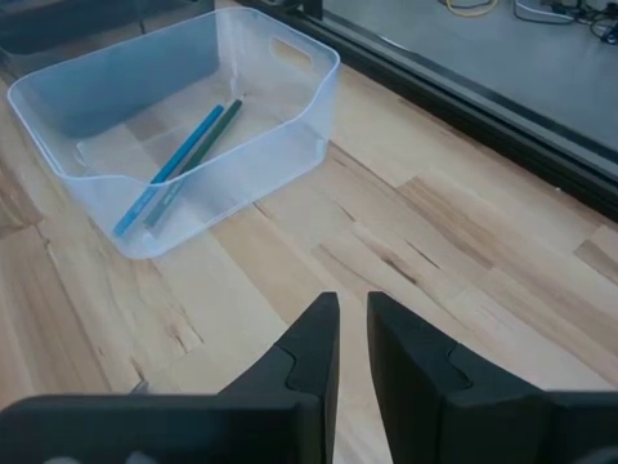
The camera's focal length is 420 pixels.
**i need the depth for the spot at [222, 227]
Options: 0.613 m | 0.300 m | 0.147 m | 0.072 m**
0.300 m

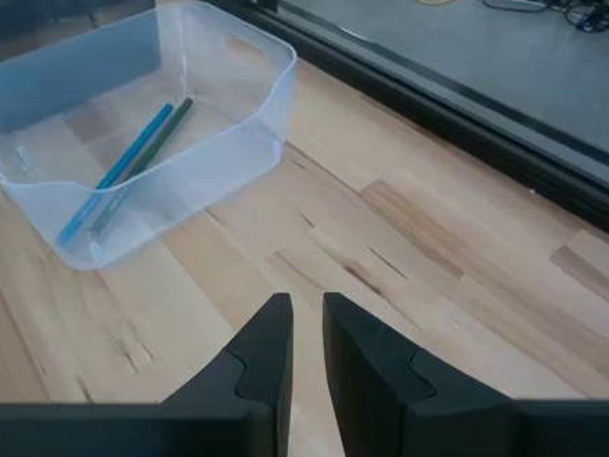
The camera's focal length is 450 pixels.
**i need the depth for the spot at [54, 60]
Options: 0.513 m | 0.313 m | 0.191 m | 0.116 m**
0.313 m

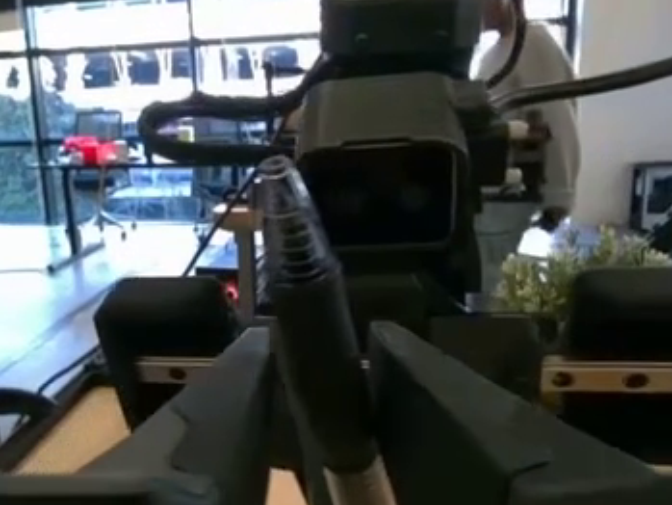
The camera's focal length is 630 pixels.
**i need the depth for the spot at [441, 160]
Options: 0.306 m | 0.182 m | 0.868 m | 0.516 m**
0.182 m

